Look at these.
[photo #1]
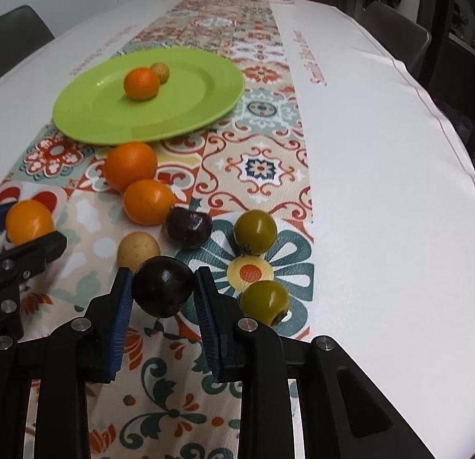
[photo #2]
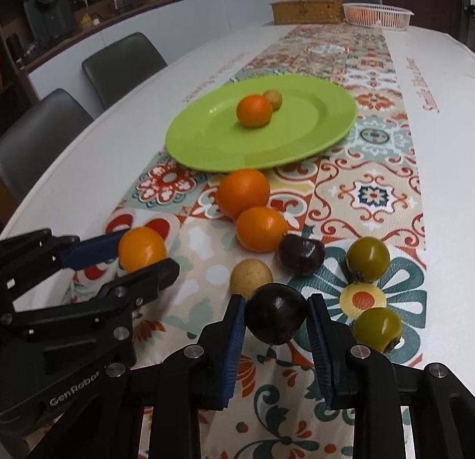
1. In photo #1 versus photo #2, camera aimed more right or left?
right
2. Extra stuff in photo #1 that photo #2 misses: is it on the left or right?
right
